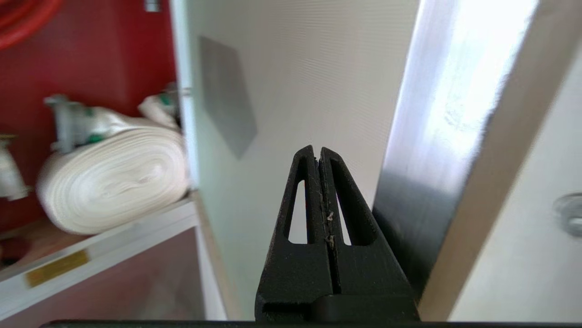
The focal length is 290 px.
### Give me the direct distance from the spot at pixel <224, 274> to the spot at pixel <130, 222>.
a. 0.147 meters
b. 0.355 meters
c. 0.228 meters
c. 0.228 meters

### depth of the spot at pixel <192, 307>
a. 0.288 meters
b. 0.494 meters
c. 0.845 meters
c. 0.845 meters

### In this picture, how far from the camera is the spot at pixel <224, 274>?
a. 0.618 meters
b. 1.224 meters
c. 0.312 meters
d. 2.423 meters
a. 0.618 meters

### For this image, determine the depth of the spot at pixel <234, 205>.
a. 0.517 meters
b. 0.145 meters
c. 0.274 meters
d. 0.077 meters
a. 0.517 meters

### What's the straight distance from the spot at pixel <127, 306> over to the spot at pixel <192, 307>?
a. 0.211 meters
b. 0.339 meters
a. 0.211 meters

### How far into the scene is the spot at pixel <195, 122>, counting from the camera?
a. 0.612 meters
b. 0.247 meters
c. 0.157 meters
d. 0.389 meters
a. 0.612 meters

